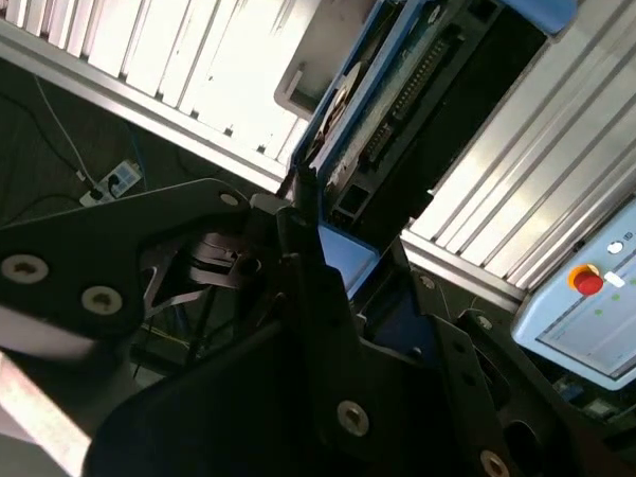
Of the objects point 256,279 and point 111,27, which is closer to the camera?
point 256,279

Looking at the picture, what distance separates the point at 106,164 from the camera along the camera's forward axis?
4.363 ft

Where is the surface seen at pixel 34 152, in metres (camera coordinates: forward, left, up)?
(1.312, 0.901, 0.274)

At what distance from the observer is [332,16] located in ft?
1.301

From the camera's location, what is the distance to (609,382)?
0.609 metres

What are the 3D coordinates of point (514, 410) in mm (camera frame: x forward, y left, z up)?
(97, -46, -40)

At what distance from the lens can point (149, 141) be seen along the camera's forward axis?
4.262 ft

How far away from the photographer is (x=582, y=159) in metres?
0.474

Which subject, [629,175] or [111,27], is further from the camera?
[629,175]

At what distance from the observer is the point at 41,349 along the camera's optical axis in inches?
2.38

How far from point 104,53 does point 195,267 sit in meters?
0.410

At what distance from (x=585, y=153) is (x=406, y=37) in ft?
1.462

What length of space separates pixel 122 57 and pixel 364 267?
0.410 meters

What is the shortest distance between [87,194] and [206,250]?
1.480 metres

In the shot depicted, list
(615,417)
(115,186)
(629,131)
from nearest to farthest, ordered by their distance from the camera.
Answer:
(629,131), (115,186), (615,417)

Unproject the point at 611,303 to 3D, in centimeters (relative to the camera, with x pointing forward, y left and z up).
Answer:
(53.8, -37.7, -8.4)

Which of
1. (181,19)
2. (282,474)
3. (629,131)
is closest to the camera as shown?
(282,474)

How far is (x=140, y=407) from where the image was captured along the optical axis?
0.058 metres

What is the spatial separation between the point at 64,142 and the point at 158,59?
3.574 ft

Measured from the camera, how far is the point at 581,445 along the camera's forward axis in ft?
0.282

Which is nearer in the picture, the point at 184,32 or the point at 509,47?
the point at 509,47

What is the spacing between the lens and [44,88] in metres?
1.219

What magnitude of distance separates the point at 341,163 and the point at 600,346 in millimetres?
612
